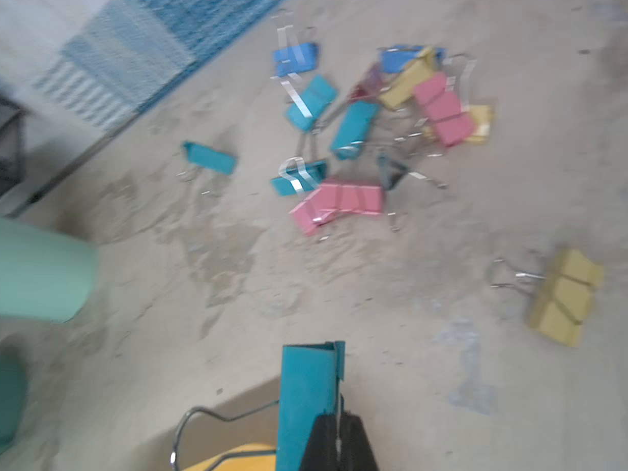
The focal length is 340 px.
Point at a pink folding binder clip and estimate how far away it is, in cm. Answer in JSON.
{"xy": [453, 125], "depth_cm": 26.0}
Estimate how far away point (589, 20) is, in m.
0.263
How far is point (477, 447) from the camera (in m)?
0.217
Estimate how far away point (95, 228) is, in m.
0.485
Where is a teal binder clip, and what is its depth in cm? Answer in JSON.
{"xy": [202, 155], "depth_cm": 36.0}
